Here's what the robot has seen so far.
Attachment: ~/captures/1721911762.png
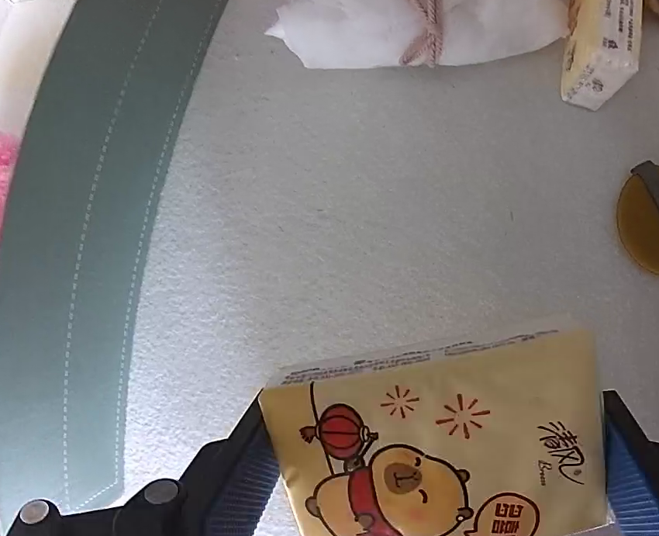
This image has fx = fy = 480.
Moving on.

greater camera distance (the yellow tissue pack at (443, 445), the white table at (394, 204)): the white table
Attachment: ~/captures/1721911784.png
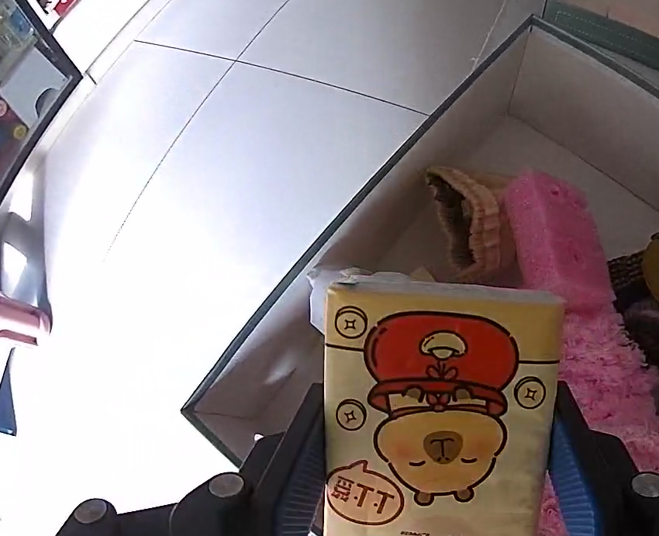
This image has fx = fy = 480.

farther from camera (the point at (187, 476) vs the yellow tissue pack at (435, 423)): the point at (187, 476)
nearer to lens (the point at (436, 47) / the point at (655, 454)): the point at (655, 454)
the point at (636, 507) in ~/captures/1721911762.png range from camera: 68 mm
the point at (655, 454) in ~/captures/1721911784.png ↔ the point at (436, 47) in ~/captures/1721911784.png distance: 1072 mm
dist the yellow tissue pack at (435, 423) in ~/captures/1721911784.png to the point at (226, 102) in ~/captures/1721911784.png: 1123 mm
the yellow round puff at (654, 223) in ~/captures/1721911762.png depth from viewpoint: 206 mm
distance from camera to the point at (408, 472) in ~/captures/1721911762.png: 94 mm
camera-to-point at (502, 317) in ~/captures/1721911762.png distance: 230 mm
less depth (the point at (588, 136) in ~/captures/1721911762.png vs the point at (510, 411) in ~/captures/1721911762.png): the point at (510, 411) in ~/captures/1721911762.png
